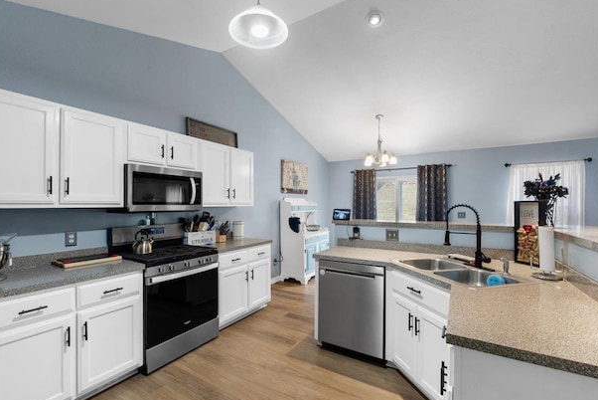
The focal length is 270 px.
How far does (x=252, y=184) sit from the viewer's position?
3865mm

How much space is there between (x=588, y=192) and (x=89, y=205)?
23.1 ft

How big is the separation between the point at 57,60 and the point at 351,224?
9.98ft

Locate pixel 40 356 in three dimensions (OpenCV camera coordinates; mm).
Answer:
(-1557, 940, 1596)

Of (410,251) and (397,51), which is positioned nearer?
(410,251)

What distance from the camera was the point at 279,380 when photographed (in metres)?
2.13

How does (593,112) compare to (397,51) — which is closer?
(397,51)

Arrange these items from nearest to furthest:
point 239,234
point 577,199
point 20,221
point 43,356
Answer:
point 43,356
point 20,221
point 239,234
point 577,199

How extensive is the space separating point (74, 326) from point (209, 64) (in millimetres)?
3281

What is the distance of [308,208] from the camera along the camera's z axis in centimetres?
535

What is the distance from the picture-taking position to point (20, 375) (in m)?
1.52

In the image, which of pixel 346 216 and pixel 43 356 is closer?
pixel 43 356

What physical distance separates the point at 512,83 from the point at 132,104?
187 inches

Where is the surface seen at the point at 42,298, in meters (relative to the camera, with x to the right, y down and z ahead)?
(-1.55, 0.59, 1.60)

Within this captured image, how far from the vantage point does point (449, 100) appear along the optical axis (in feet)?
13.9

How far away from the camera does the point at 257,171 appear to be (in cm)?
446

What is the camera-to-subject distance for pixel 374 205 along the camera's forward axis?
6489 mm

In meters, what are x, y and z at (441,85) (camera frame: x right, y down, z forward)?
(2.04, -1.65, 3.92)

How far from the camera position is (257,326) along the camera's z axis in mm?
3030

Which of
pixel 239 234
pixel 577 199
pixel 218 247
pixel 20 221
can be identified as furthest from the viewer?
pixel 577 199

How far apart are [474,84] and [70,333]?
5107mm

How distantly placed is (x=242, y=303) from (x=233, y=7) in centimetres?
306

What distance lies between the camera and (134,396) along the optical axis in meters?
1.91
